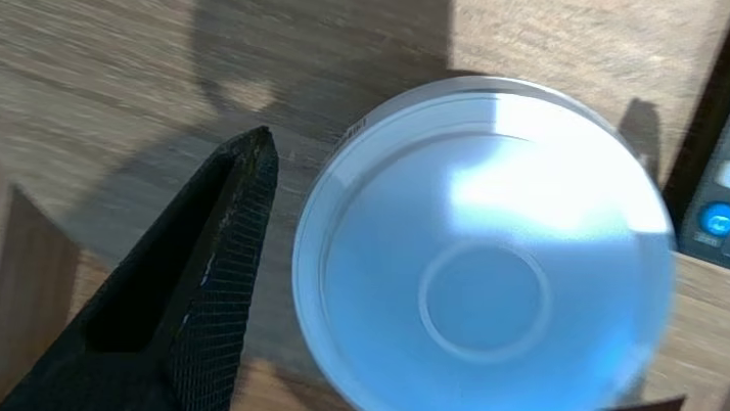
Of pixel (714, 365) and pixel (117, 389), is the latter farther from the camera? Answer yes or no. no
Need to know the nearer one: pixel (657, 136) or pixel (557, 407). I'd say pixel (557, 407).
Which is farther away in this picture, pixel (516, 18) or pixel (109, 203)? Pixel (109, 203) is further.
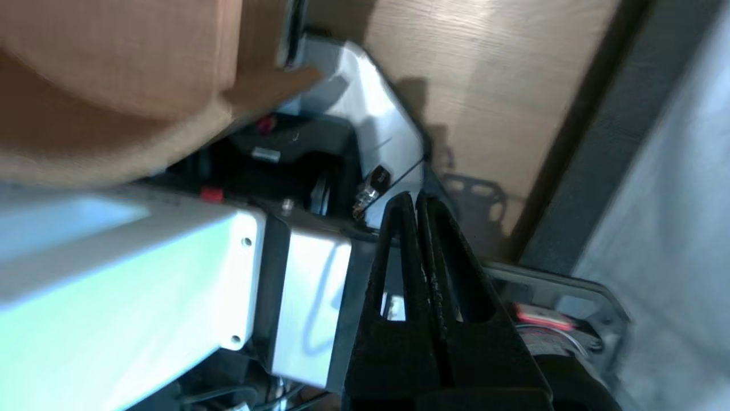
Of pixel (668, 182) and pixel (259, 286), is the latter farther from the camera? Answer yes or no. no
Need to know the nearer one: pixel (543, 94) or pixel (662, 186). I'd say pixel (662, 186).
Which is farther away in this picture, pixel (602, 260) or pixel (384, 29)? Pixel (384, 29) is further.
